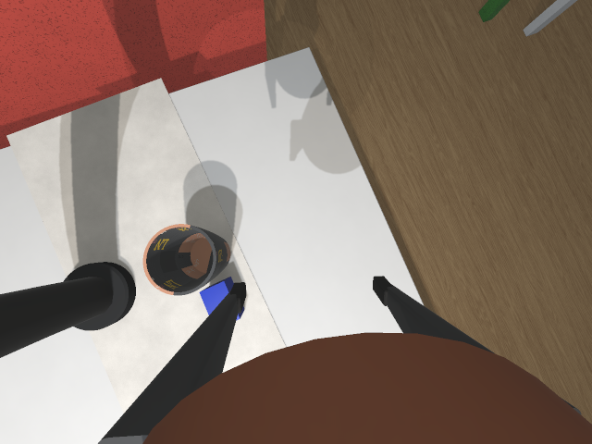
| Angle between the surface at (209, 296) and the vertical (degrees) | 90 |
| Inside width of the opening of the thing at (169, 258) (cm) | 6.7 |
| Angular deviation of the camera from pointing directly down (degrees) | 7 |
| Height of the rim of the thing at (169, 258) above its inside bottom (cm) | 10.5 |
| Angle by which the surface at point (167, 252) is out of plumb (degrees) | 3 |
